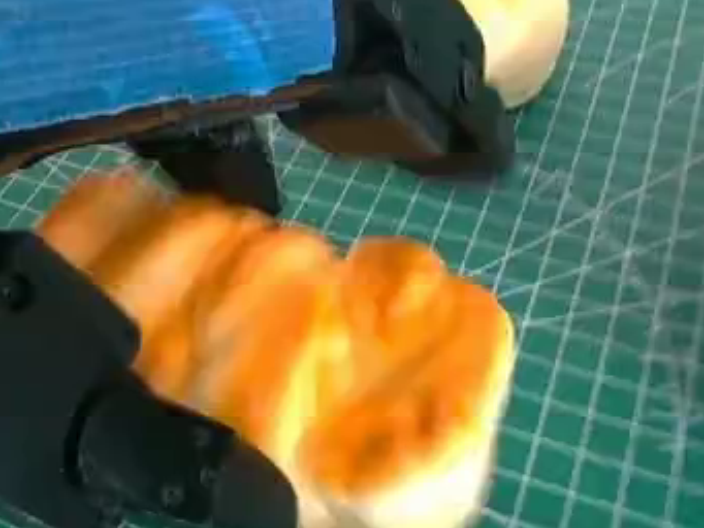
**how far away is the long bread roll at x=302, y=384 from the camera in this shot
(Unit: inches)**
About 5.5 inches.

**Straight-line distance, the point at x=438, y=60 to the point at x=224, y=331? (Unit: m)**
About 0.060 metres.

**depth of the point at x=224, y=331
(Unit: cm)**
About 14.5 centimetres.

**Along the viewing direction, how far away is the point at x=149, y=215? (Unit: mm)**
About 151 millimetres.

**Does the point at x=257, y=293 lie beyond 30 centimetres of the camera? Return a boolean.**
False

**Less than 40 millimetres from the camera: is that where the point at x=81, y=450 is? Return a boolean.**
False

